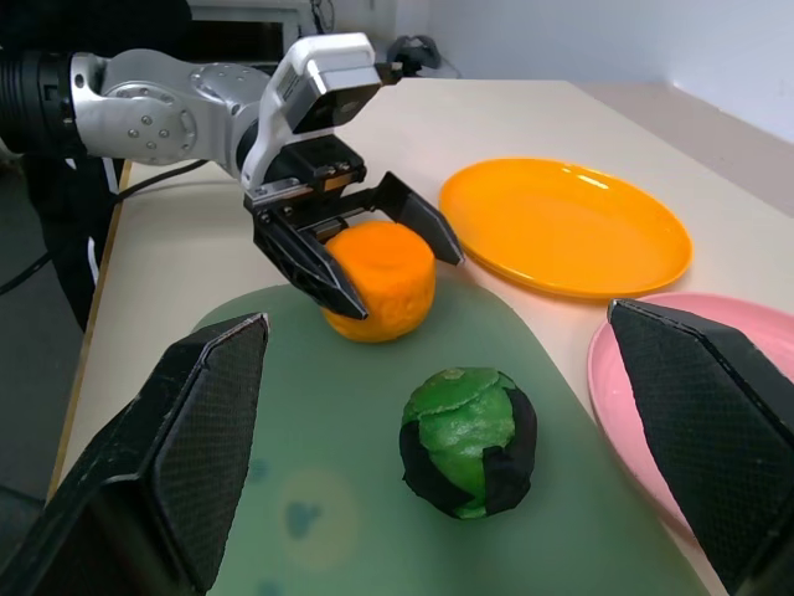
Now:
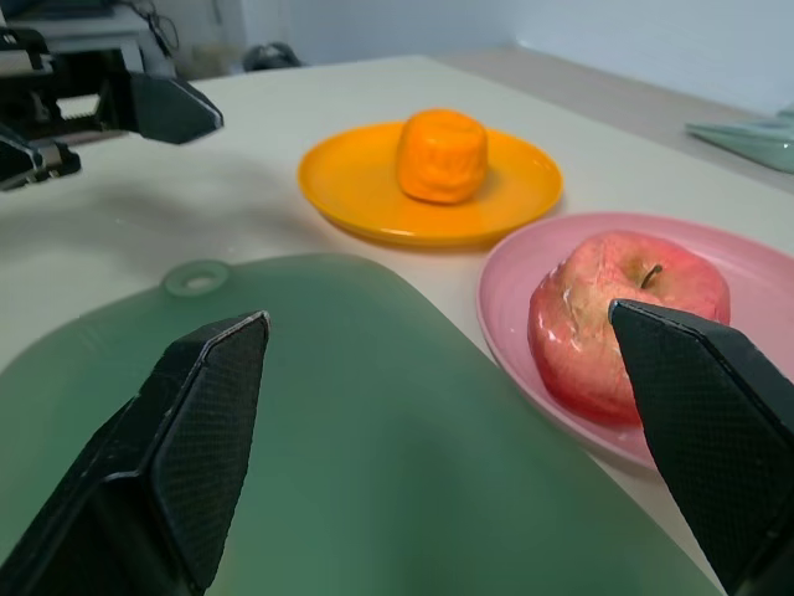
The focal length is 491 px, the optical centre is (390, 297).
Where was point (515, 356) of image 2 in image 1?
[612, 417]
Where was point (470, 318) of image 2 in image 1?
[578, 371]
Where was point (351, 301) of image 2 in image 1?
[472, 330]
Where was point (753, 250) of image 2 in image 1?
out of view
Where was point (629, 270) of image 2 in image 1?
hidden
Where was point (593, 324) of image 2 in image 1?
hidden
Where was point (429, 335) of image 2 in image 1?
[537, 379]
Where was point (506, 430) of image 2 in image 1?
[592, 481]
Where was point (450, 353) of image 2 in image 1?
[554, 399]
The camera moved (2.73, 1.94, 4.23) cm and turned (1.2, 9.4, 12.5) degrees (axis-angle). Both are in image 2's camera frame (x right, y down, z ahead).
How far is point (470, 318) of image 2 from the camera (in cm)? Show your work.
Same point in image 1: (578, 371)
Lens distortion: small
Without the rotation = (578, 371) rotated by (-1.2, -9.4, -12.5) degrees = (503, 346)
Disparity in x = 503 - 470 = 33 px
Pixels from centre = 503 - 390 = 113 px
Depth = (focal length * move right - pixels from centre * move ahead) / disparity = (491 * 2.73 - 113 * 4.23) / 33 = (1340.43 - 477.99) / 33 = 862.44 / 33 = 26.1 cm
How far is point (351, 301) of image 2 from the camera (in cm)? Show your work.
Same point in image 1: (472, 330)
Lens distortion: small
Without the rotation = (472, 330) rotated by (-1.2, -9.4, -12.5) degrees = (398, 330)
Disparity in x = 398 - 351 = 47 px
Pixels from centre = 398 - 390 = 8 px
Depth = (focal length * move right - pixels from centre * move ahead) / disparity = (491 * 2.73 - 8 * 4.23) / 47 = (1340.43 - 33.84) / 47 = 1306.59 / 47 = 27.8 cm
